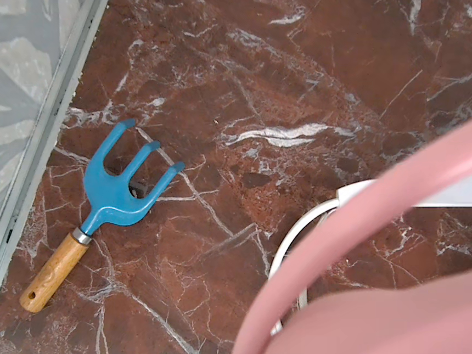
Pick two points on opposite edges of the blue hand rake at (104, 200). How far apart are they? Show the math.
True span: about 19.1 cm
Edges: (21, 303), (154, 141)
Apparent span = sqrt((154 - 21)^2 + (303 - 141)^2) = 210 px
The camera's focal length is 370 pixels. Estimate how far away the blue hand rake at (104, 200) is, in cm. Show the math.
Distance = focal length * true span / apparent span = 370 * 19.1 / 210 = 33.7 cm
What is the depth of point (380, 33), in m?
0.365
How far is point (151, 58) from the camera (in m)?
0.381
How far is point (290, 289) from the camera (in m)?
0.074
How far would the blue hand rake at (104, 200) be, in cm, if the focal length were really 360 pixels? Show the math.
Distance = focal length * true span / apparent span = 360 * 19.1 / 210 = 32.7 cm
